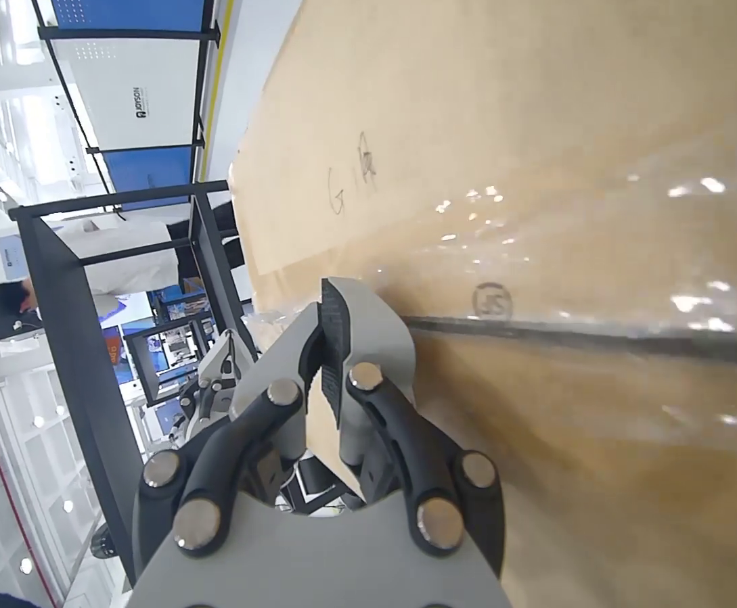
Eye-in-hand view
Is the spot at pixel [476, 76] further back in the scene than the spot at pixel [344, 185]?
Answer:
No
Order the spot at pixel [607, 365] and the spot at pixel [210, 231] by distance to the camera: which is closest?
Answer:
Pretty sure it's the spot at pixel [607, 365].
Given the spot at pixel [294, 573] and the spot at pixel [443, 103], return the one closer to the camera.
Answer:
The spot at pixel [294, 573], I think.
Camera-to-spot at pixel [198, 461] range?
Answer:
0.065 metres from the camera.
